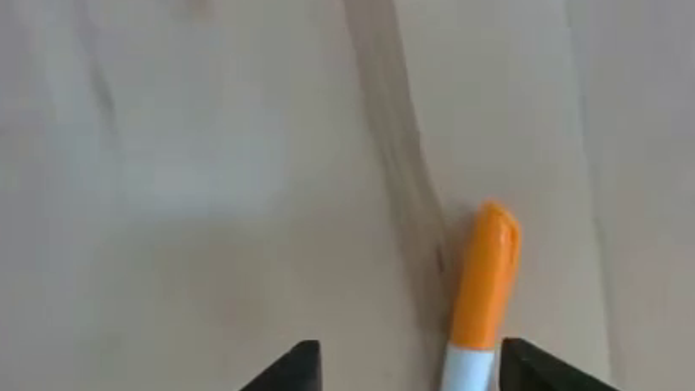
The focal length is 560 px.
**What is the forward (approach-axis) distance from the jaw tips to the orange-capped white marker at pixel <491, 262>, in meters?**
approx. 0.042 m

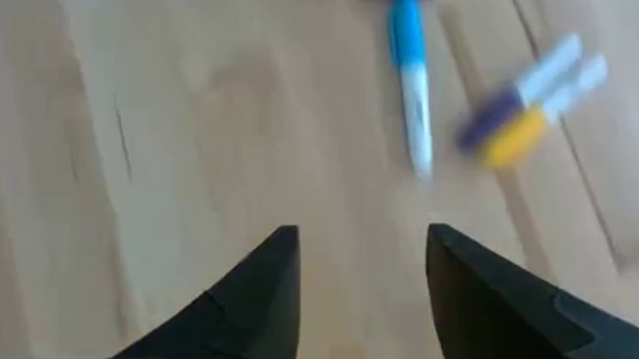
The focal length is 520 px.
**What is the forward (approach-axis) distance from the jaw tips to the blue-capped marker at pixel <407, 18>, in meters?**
approx. 0.170 m

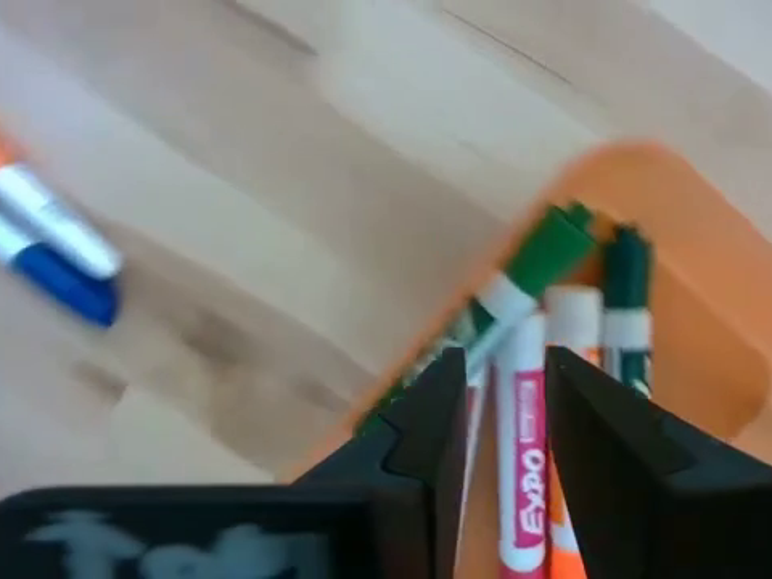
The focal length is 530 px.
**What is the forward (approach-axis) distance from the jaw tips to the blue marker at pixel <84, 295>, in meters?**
approx. 0.081 m

